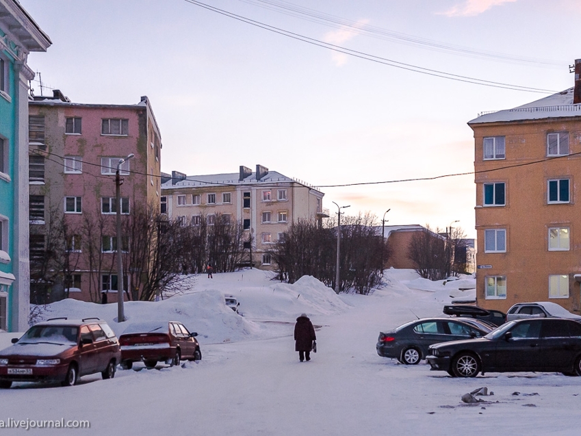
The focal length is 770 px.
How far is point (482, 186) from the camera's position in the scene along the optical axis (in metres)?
49.5

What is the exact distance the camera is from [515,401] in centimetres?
1286

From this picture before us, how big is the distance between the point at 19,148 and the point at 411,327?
17.0 metres

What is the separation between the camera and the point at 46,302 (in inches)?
1984

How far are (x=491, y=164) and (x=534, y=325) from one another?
32.8 m

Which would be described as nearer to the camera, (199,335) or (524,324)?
(524,324)

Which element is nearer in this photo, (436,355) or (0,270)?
(436,355)

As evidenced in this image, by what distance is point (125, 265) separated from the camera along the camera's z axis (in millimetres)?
50362

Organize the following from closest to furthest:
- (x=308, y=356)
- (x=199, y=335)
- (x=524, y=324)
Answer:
(x=524, y=324), (x=308, y=356), (x=199, y=335)

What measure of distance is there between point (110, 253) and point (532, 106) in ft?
100

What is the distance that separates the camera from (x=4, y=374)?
15.5 meters

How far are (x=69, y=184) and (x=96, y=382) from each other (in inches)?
1683

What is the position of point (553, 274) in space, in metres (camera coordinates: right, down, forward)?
(16.40, 3.54, 48.04)

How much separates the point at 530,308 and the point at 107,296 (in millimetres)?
29505

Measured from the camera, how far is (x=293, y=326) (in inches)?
1711

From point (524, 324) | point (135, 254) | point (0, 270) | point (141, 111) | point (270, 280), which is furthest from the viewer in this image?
point (270, 280)

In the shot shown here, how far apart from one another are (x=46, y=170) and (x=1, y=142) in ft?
96.3

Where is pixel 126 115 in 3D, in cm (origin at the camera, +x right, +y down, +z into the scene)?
(-1236, -773, 5746)

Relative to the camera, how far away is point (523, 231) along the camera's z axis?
160ft

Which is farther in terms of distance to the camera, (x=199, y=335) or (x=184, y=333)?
(x=199, y=335)

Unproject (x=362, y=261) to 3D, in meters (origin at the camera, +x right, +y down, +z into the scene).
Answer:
(7.26, 4.43, 77.72)

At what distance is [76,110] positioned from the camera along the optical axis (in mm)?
57419

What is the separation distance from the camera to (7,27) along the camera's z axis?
2836 cm
